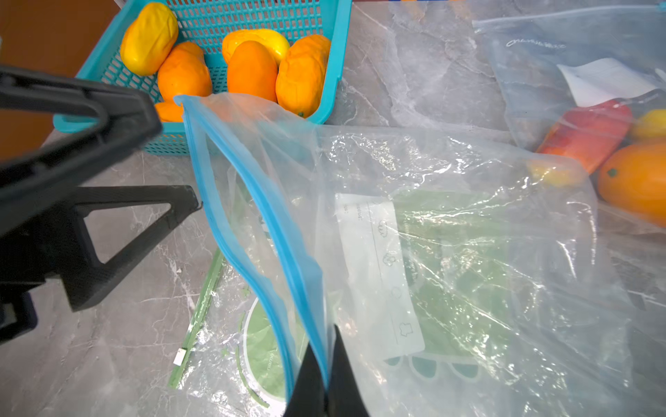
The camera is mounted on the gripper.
1. Say the depth of the spot at pixel column 555, row 151.
[a] 0.23 m
[b] 0.15 m
a
2. The spot at pixel column 477, row 63 closer than 0.6 m to the lens?
[a] No
[b] Yes
b
3. What's the difference between how far the spot at pixel column 547, row 56 is and how far the spot at pixel column 479, row 398 is from the camera?
[a] 0.09 m
[b] 0.13 m
b
4. Distance of the spot at pixel column 61, row 310 from camera < 0.2 m?
[a] No
[b] Yes
a
5. What's the z-distance of the spot at pixel column 547, row 108 from the camera?
[a] 0.14 m
[b] 0.30 m
[c] 0.06 m
[d] 0.03 m
b
